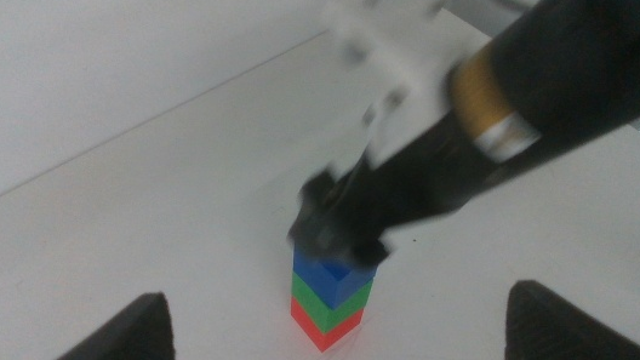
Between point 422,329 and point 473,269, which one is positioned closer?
point 422,329

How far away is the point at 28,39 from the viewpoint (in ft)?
1.75

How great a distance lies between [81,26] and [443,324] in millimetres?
472

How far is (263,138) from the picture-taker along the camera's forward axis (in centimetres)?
71.6

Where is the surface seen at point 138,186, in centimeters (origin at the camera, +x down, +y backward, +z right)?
(0.7, -66.4, -21.7)

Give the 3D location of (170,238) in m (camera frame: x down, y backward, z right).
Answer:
(0.066, -0.620, -0.168)

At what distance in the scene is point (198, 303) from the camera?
569mm

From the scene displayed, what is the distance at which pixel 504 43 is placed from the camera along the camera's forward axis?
229mm

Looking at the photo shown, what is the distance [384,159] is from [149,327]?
19.5cm

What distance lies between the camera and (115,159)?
68.8 cm

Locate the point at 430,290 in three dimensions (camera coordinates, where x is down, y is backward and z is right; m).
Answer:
(0.118, -0.579, 0.118)

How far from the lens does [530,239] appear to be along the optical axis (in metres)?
0.62

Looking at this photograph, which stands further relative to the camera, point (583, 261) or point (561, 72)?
point (583, 261)

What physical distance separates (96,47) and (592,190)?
595 mm

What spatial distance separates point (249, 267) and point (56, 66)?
0.29 m

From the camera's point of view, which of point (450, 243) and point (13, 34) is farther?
point (450, 243)

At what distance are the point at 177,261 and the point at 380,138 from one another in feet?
1.26

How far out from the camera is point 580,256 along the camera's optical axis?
60.8 cm

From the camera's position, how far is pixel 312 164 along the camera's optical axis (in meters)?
0.69

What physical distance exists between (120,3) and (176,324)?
333 millimetres

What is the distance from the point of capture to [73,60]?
579 mm

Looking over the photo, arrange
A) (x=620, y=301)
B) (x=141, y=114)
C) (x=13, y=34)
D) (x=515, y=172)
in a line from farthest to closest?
(x=141, y=114)
(x=620, y=301)
(x=13, y=34)
(x=515, y=172)

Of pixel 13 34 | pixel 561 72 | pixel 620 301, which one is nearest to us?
pixel 561 72
